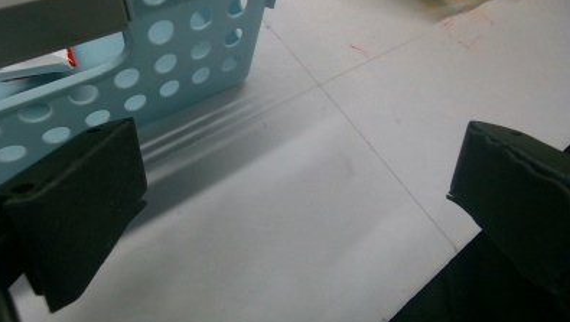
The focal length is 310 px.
Input: Camera-to-pixel 524,88 range?
1) 0.21 meters 2) 0.10 meters 3) 0.05 meters 4) 0.03 meters
Output: 1
Input: Now determine: pixel 416,188 or pixel 368,32, which is farther from the camera?
1) pixel 368,32 2) pixel 416,188
Output: 1
Input: Say which is more distant from the camera: pixel 308,68 or pixel 101,58.
1) pixel 308,68 2) pixel 101,58
Output: 1
Input: Tell me if pixel 462,104 is beyond 0.3 meters from the camera.
1) No 2) Yes
Output: 1
